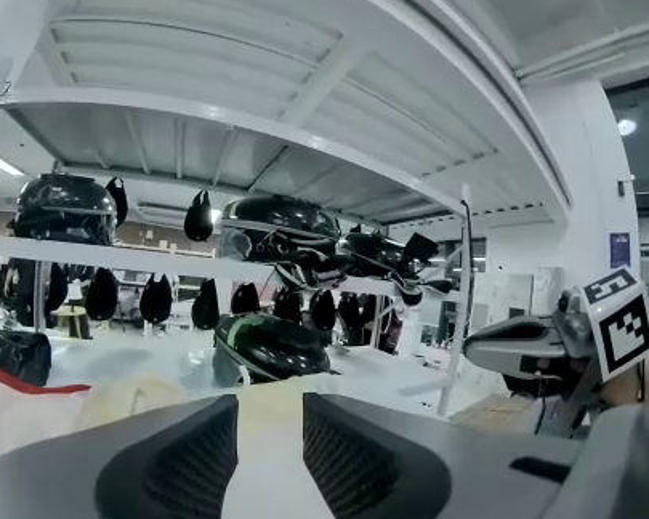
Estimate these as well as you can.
Depth check: is the spot at [255, 149] in front of the spot at [172, 69] from the camera's point of view? True or false?
Answer: true
Tell me which of the spot at [354, 255] and the spot at [122, 265] sits nearer to the lens.
Answer: the spot at [122, 265]
How far back from the lens is the spot at [189, 144]? Roughly is fine.
Answer: 747 mm
How far off is the spot at [71, 348] from whoever took this picture? Roughly is fine.
Answer: 626 mm
